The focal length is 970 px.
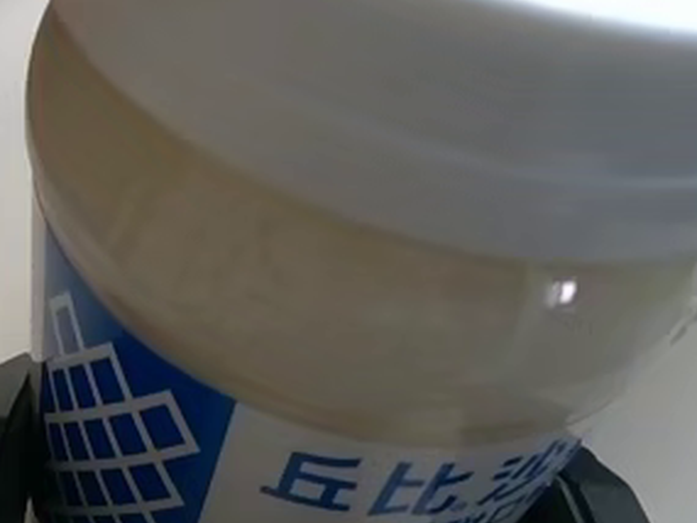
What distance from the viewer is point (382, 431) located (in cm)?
6.8

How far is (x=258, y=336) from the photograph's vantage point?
0.064 meters

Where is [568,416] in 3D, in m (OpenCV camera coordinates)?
(0.015, 0.011, 0.071)

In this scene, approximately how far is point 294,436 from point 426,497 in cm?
1.2

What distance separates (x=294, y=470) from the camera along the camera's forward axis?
71 millimetres

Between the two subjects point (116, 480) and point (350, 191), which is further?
point (116, 480)

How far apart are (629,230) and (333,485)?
2.8cm

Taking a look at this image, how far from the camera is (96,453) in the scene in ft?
0.256

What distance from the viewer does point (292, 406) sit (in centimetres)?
6.7

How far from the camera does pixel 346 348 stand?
6.3 centimetres

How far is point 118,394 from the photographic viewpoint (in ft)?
0.237

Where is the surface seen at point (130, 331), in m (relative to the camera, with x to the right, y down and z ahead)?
(-0.016, 0.005, 0.068)

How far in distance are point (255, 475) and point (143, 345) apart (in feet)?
0.044

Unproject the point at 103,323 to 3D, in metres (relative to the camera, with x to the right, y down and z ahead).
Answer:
(-0.018, 0.005, 0.070)

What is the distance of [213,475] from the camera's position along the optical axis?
73 mm

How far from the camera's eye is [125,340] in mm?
69

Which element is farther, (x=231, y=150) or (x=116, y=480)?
(x=116, y=480)
